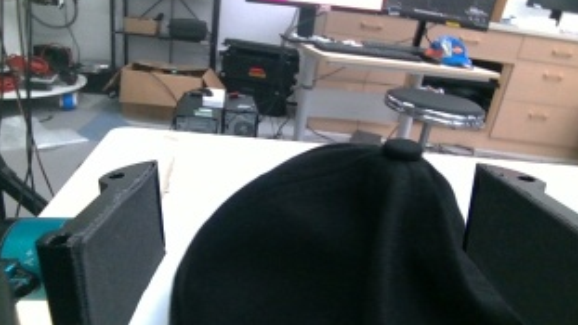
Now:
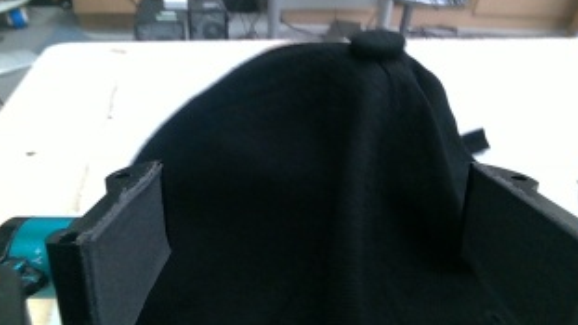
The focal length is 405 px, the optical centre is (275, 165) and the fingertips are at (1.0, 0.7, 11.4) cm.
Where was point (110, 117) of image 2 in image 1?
[167, 192]
